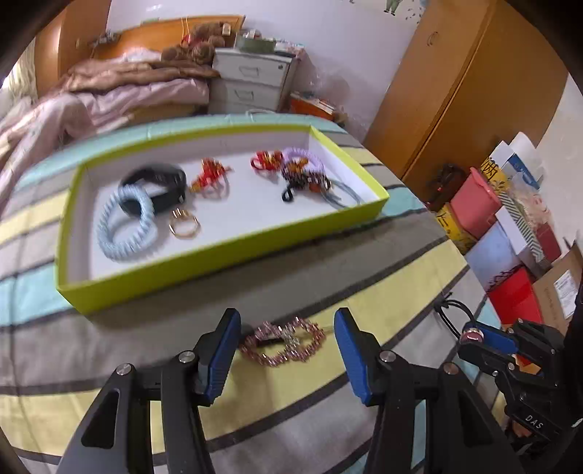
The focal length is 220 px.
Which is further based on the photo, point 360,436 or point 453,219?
point 453,219

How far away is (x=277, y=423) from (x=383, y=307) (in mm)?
116

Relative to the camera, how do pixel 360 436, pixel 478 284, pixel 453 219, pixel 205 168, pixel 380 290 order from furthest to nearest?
pixel 453 219 > pixel 478 284 > pixel 205 168 > pixel 380 290 > pixel 360 436

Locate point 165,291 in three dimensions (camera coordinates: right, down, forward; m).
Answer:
(-0.079, 0.023, 0.126)

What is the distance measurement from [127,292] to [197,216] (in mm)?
83

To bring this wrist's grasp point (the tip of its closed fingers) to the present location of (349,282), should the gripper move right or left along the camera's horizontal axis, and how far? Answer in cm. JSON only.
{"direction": "right", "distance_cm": 4.7}

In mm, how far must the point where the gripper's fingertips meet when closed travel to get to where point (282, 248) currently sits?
55

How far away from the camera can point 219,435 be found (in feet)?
0.285

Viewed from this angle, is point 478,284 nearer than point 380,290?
No

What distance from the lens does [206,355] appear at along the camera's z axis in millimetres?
77

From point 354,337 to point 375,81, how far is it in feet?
5.404

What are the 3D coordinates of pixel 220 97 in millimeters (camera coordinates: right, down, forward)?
(-358, -828, 922)

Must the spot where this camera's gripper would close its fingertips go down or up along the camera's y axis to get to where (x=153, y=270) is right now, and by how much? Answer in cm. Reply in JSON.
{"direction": "up", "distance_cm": 2.6}

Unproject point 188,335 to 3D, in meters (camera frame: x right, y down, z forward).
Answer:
(-0.059, 0.047, 0.116)

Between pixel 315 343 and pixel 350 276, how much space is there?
0.208 feet

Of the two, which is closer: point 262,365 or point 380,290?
point 262,365

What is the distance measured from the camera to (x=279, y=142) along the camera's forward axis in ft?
0.836

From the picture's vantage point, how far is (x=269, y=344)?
12.6 centimetres

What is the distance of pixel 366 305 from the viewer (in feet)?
0.528

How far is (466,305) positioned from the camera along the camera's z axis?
0.629 ft

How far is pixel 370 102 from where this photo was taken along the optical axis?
3.976 feet

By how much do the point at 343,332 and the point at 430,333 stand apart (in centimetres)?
11.8

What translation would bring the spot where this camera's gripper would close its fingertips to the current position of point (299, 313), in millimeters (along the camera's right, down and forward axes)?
(7, 3, 14)

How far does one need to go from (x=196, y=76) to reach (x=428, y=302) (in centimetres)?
118.4

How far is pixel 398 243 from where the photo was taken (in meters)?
0.213

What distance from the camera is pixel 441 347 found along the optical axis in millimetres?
152

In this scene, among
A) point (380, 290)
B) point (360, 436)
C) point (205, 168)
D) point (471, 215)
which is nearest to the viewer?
point (360, 436)
